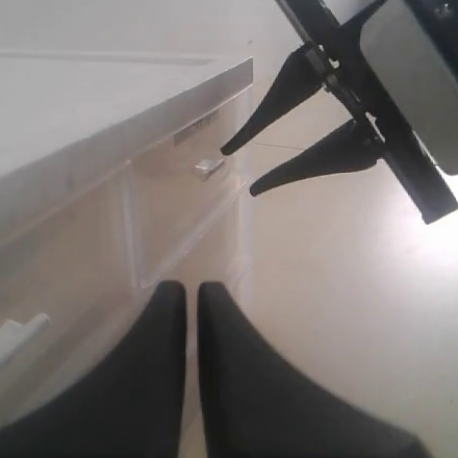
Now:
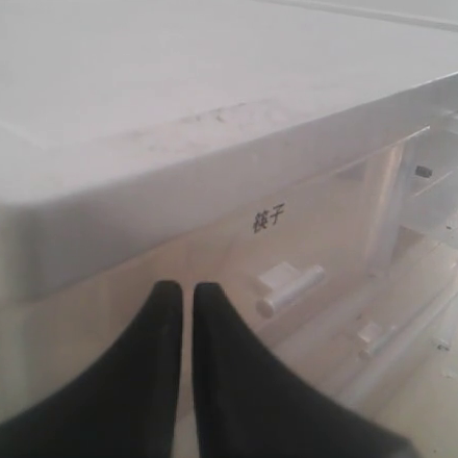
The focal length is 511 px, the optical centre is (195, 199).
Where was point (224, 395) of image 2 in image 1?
on the gripper
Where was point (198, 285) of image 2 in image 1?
on the gripper
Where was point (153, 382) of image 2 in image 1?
on the gripper
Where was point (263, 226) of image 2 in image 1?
out of view
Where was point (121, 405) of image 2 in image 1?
on the gripper
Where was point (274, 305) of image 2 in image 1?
out of view
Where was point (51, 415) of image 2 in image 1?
on the gripper
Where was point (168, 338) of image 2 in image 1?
on the gripper
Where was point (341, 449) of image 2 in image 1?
on the gripper
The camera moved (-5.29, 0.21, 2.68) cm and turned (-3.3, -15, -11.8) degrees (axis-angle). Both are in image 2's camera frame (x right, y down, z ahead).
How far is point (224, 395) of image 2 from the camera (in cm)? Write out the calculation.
Same point in image 1: it moves with the camera, so can't triangulate
Depth by eye ≈ 7.1 cm
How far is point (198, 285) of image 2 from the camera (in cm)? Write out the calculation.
Same point in image 1: it moves with the camera, so can't triangulate
Depth by eye ≈ 11.4 cm
